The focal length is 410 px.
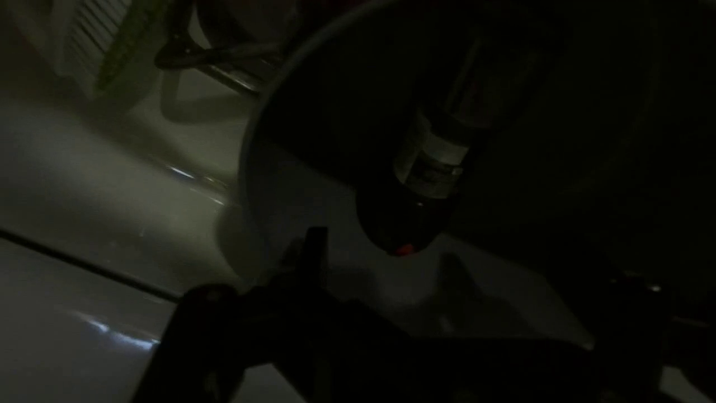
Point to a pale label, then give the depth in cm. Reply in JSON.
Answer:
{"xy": [430, 160], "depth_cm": 18.3}

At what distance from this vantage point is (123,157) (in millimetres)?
274

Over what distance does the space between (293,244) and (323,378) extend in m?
0.10

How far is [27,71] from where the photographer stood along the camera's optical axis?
0.827 feet

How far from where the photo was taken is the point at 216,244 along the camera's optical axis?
0.28 meters

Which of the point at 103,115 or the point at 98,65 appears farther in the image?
the point at 103,115

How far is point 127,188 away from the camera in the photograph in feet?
0.89

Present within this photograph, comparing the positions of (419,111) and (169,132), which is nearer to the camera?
(419,111)

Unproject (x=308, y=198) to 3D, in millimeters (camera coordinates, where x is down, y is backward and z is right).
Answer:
(-2, -205, -26)

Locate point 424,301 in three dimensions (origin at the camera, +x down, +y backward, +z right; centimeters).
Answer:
(5.5, -23.1, 3.6)

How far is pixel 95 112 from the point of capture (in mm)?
267

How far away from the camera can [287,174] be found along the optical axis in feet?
0.61

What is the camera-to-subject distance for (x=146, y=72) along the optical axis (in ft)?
0.82

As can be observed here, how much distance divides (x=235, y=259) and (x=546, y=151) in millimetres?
207

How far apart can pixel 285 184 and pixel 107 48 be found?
0.358 ft

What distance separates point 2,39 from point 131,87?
0.232 ft

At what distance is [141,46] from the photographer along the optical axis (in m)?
0.23
